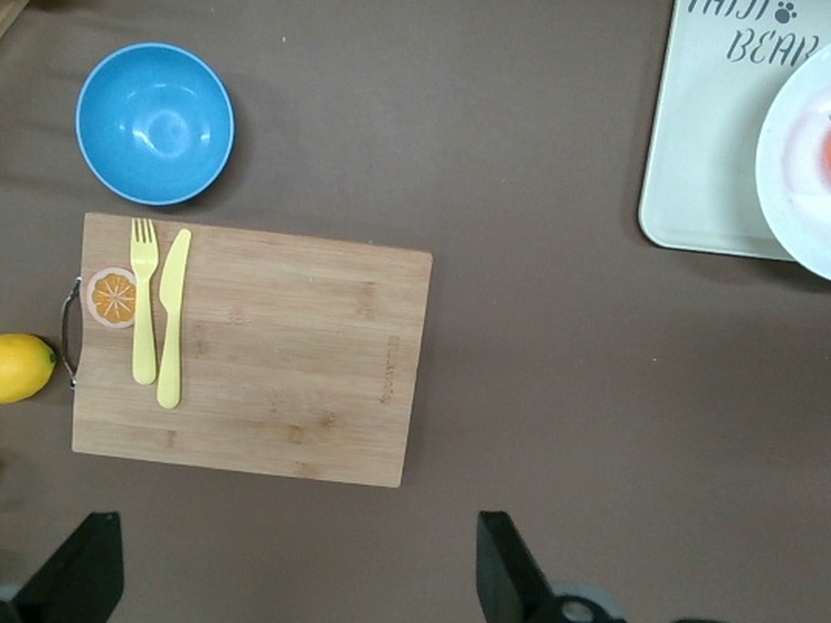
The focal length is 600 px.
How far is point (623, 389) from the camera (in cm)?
60.5
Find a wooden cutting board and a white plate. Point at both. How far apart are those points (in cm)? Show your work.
Wooden cutting board: pixel (300, 328), depth ≈ 57.6 cm
White plate: pixel (794, 139), depth ≈ 57.1 cm
Offset in the image plane ≈ 50.6 cm
Depth offset = 57.6 − 57.1 = 0.5 cm
Distance = √(offset in the image plane² + depth offset²) = √(50.6² + 0.5²) = 50.6 cm
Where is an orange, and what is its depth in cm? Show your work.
Position in the image: (111, 294)
Opposite edges: (109, 327), (112, 268)
Span in the image = √((112 − 109)² + (327 − 268)²) = 59 px
Real span ≈ 5.6 cm
Depth = focal length × real span / span in the image = 600 × 5.6 / 59 = 56.9 cm
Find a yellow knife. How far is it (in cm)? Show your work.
Position in the image: (173, 275)
Opposite edges: (165, 407), (177, 234)
Span in the image = √((177 − 165)² + (407 − 234)²) = 173 px
Real span ≈ 16.8 cm
Depth = focal length × real span / span in the image = 600 × 16.8 / 173 = 58.3 cm
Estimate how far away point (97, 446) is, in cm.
59.2
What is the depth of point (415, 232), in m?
0.580
